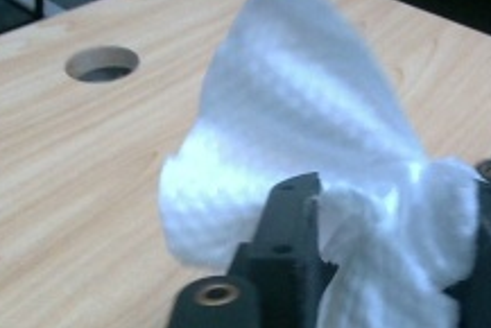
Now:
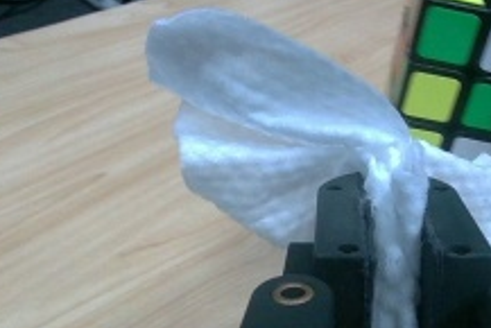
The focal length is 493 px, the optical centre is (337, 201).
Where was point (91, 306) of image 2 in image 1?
out of view
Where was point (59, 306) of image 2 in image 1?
out of view
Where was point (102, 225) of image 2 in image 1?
out of view
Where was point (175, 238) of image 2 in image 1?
out of view
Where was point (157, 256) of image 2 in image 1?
out of view
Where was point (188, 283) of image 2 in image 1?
out of view
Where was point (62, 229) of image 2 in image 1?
out of view
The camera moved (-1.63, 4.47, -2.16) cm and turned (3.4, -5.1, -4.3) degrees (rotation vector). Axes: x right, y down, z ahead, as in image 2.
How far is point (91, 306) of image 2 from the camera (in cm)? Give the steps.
In image 1: out of view, so can't triangulate
Depth by eye ≈ 20.8 cm
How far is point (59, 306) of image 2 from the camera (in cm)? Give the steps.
In image 1: out of view, so can't triangulate
Depth by eye ≈ 20.6 cm
